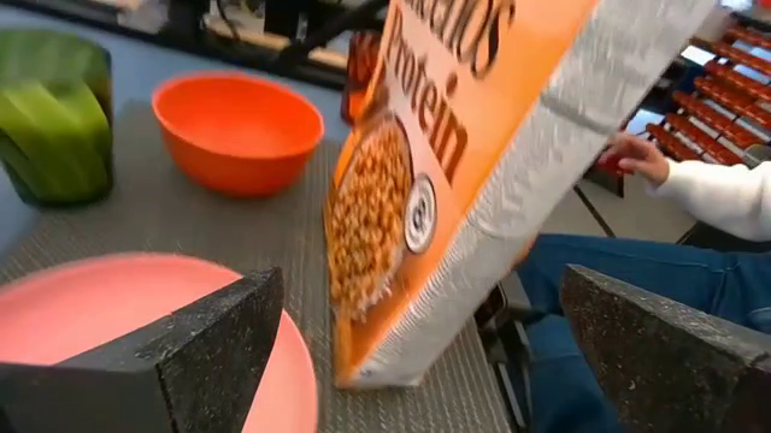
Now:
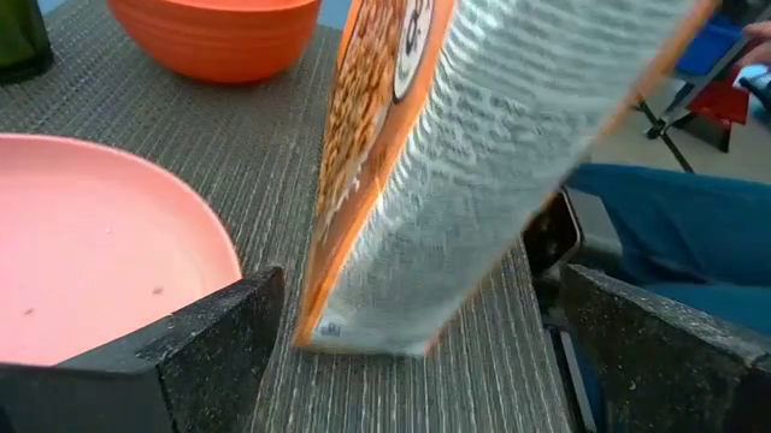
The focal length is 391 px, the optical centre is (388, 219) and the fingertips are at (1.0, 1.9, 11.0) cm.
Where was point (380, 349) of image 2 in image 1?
[393, 383]
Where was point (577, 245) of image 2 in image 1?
[504, 307]
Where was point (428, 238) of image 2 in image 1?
[436, 321]
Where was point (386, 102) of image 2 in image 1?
[400, 246]
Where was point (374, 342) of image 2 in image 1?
[391, 379]
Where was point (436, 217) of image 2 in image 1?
[441, 313]
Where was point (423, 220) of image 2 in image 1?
[434, 314]
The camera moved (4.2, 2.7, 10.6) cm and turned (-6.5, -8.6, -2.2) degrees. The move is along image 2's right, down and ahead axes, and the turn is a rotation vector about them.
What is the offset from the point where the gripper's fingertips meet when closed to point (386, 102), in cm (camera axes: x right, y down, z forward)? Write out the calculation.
Match in image 1: (400, 246)
Lens distortion: small
Corrected for the turn = (400, 246) rotated by (6.5, 8.6, 2.2) degrees = (459, 203)
Shift in y = 203 - 102 = 101 px
Pixels from centre = 203 - 219 = -16 px
Depth = (focal length · move down - pixels from centre · move ahead) / shift = (391 · 2.7 - (-16) · 10.6) / 101 = (1055.7 - (-169.6)) / 101 = 1225.3 / 101 = 12.1 cm
Right of the camera = (x - centre x) · depth / focal length = (386 - 388) · 12.1 / 391 = -0.1 cm
Down from the camera = (y - centre y) · depth / focal length = (102 - 219) · 12.1 / 391 = -3.6 cm
Offset = (right, down, depth) - fingertips = (-0.1, -3.6, 12.1) - (1.0, 1.9, 11.0) = (-1.1, -5.5, 1.1) cm
Would closing now pinch that exact spot? no
